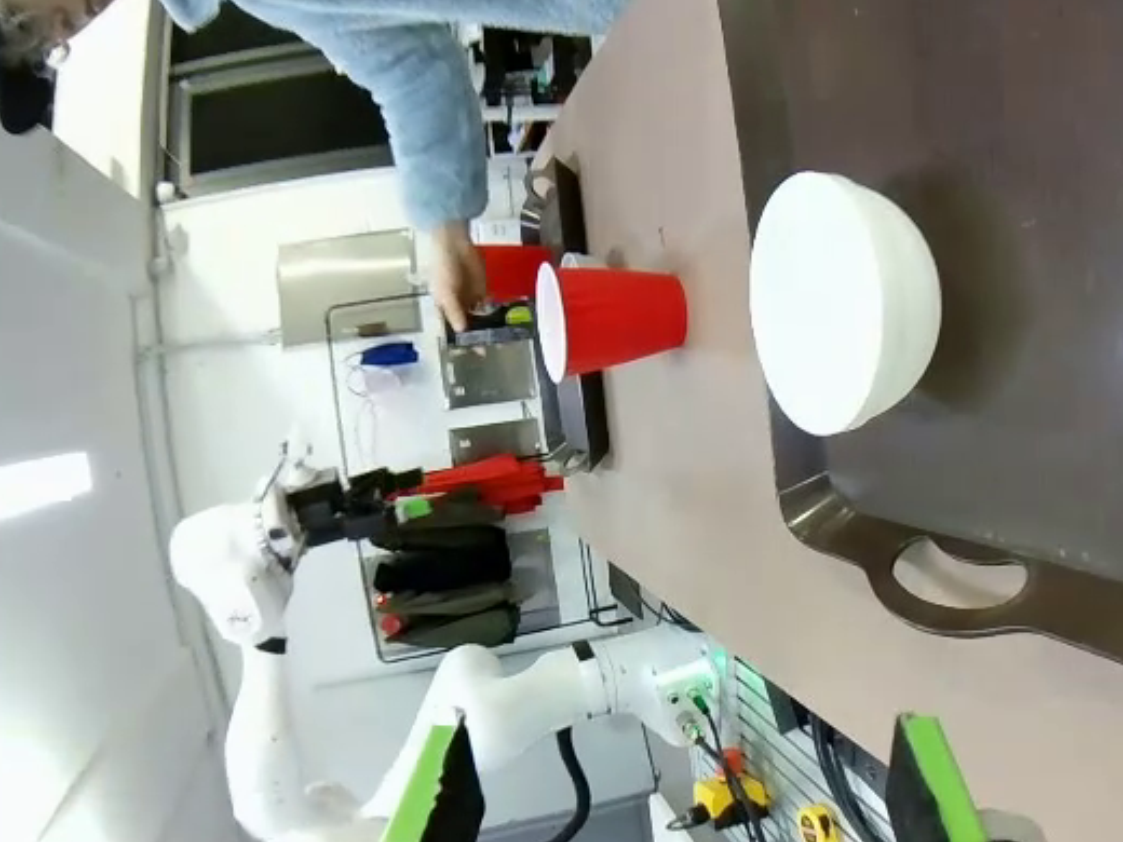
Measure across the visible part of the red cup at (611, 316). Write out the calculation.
True span ~ 7.5 cm
Opposite edges: (611, 270), (611, 365)
Apparent span = 365 - 270 = 95 px
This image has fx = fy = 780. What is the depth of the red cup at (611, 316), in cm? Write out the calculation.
Depth = focal length * true span / apparent span = 780 * 7.5 / 95 = 61.6 cm
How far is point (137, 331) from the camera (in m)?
3.205
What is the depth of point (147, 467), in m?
3.314
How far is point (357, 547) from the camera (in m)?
4.096
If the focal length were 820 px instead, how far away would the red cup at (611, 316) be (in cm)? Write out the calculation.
Depth = focal length * true span / apparent span = 820 * 7.5 / 95 = 64.7 cm
